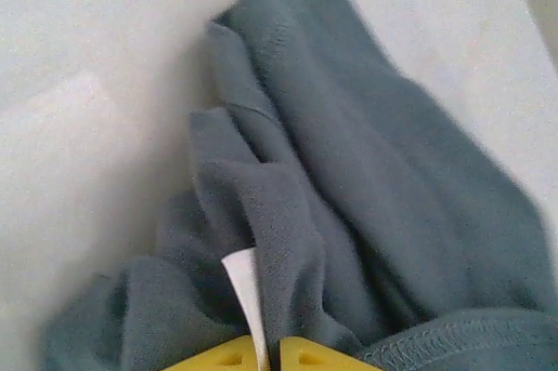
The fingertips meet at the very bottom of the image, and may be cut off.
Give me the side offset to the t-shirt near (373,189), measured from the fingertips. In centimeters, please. 4.0 centimeters right
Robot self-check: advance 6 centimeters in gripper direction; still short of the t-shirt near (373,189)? yes
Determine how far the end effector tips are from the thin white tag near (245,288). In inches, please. approximately 0.7 inches
